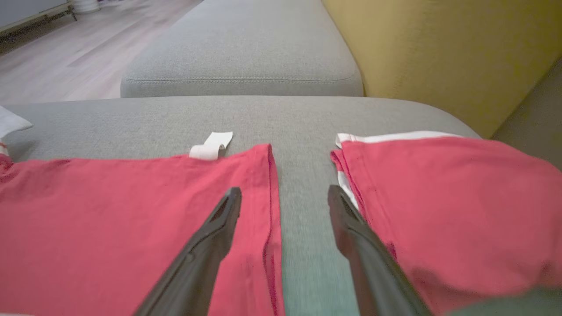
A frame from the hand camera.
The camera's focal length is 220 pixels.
> Which one is farther, camera-wise: the spot at x=190, y=269 or the spot at x=398, y=73?
The spot at x=398, y=73 lies farther out.
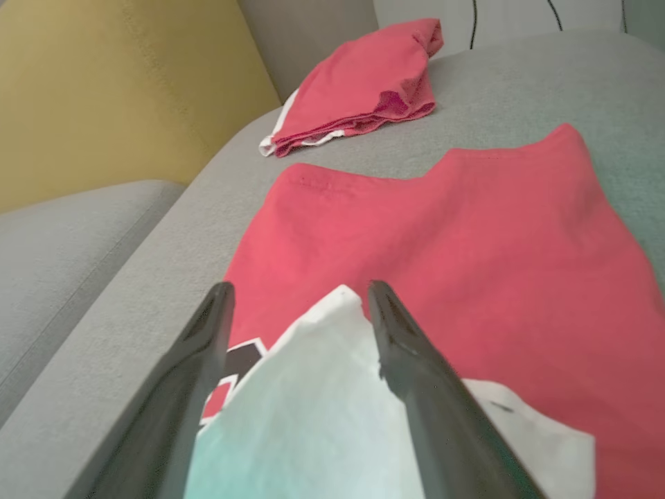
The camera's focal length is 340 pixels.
> Which one is farther, camera-wise: the spot at x=10, y=99 or the spot at x=597, y=461?
The spot at x=10, y=99 lies farther out.
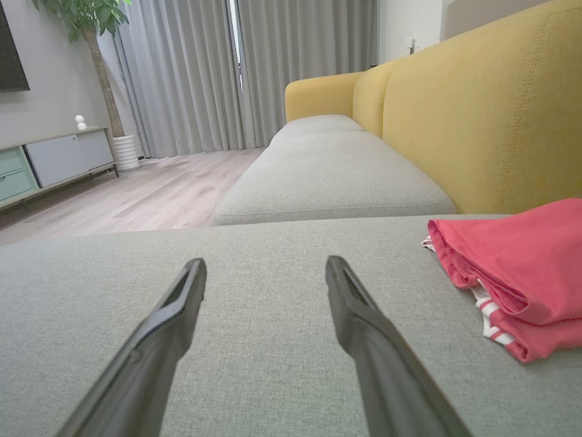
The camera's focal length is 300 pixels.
> Which one is farther, camera-wise: the spot at x=443, y=244 or the spot at x=512, y=101?
The spot at x=512, y=101 lies farther out.
